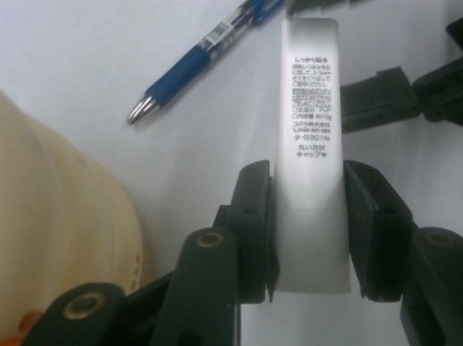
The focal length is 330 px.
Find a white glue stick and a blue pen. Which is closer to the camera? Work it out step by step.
White glue stick: pixel (312, 229), depth ≈ 9.3 cm
Blue pen: pixel (159, 90), depth ≈ 16.3 cm
Comparison: 9.3 < 16.3
Answer: white glue stick
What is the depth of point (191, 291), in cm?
5.7
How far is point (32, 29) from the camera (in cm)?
17.5
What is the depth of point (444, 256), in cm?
6.5
